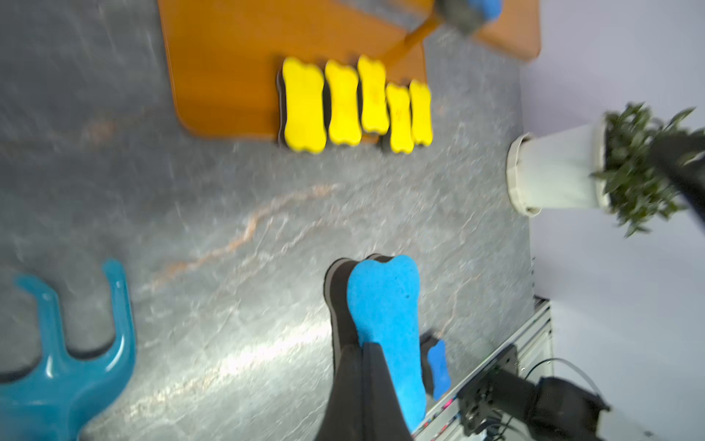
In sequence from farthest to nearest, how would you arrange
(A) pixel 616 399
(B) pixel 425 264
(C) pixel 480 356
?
(A) pixel 616 399 > (C) pixel 480 356 > (B) pixel 425 264

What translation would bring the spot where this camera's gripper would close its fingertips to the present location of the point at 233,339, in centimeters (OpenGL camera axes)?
(-10.1, -4.5, -11.1)

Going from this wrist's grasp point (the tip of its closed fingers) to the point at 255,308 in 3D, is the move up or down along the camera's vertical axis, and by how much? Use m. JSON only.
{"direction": "down", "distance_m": 0.024}

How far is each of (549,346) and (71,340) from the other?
0.850 m

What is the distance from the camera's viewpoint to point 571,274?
1.935ft

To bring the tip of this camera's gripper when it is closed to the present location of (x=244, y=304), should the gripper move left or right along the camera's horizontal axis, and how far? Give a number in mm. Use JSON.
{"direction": "left", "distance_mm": 95}

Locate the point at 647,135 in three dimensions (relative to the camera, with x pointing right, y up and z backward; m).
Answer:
(0.422, 0.112, -0.355)

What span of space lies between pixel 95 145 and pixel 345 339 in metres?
0.201

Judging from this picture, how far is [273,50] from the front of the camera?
0.222m

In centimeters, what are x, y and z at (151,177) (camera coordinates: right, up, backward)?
(-14.7, 2.7, -17.8)

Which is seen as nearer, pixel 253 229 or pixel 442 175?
pixel 253 229

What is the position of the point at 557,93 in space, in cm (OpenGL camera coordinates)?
(46.1, 26.4, -56.1)

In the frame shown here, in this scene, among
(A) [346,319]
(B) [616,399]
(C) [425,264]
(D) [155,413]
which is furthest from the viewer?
(B) [616,399]

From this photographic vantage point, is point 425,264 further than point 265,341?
Yes

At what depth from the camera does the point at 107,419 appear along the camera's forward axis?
6.40 inches

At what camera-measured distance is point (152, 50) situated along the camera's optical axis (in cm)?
17.9

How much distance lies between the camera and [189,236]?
0.625ft

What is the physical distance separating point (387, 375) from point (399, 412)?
1.3 centimetres

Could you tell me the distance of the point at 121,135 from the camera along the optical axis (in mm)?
169

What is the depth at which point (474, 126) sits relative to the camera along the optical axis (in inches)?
16.95

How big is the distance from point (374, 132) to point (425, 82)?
144mm

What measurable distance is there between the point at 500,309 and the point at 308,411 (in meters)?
0.398

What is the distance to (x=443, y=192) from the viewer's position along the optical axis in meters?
0.377

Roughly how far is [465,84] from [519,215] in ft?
0.940

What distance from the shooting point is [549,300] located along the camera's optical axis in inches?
24.86

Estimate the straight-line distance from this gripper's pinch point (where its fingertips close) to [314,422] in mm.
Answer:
211

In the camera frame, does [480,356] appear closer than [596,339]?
Yes
